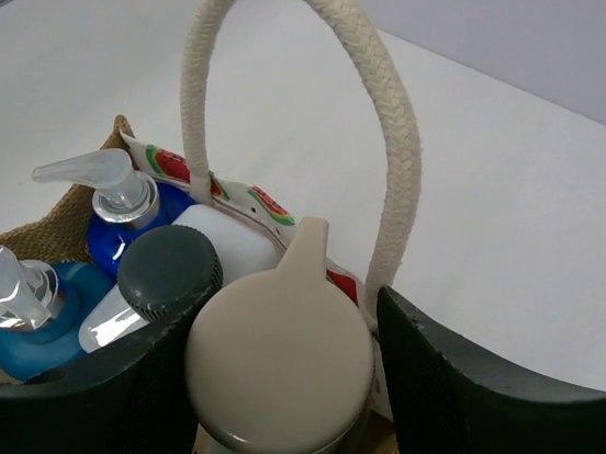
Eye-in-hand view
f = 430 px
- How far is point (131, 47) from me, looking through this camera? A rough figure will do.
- Point (131, 47) sits about 20in away.
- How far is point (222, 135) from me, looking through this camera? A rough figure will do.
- Point (222, 135) sits about 17in away.
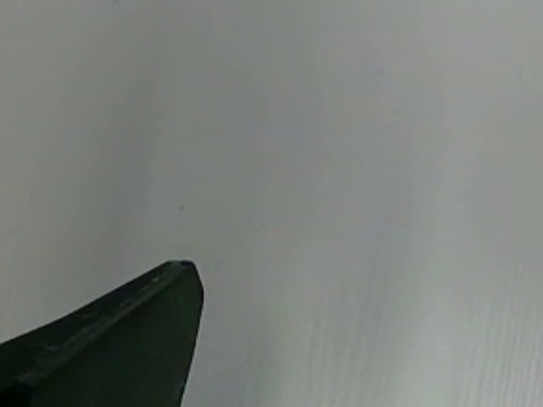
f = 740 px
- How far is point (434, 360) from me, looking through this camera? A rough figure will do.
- Point (434, 360) sits about 15in away.
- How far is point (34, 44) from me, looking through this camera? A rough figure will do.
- Point (34, 44) sits about 15in away.
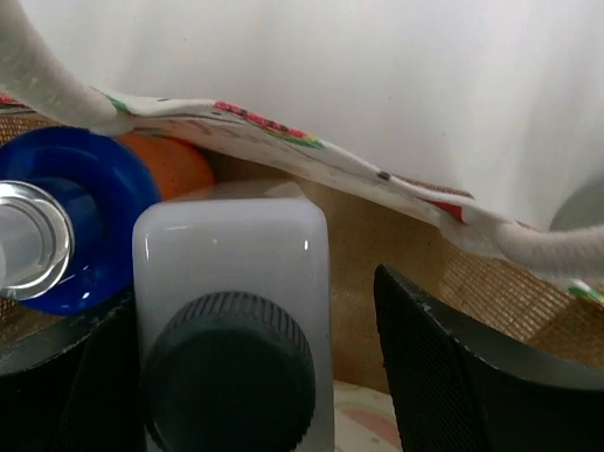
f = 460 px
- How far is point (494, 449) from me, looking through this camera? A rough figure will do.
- Point (494, 449) sits about 3in away.
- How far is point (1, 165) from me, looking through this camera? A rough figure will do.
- Point (1, 165) sits about 5in away.
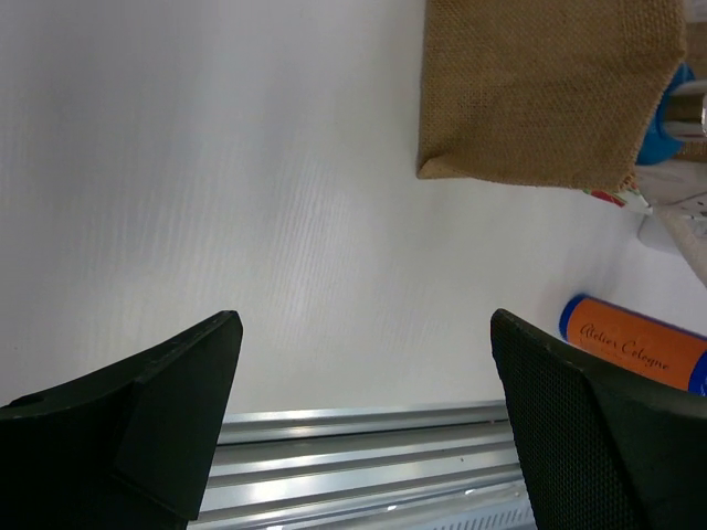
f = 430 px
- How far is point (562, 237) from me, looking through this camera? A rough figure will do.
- Point (562, 237) sits about 16in away.
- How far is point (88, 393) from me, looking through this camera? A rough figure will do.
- Point (88, 393) sits about 3in away.
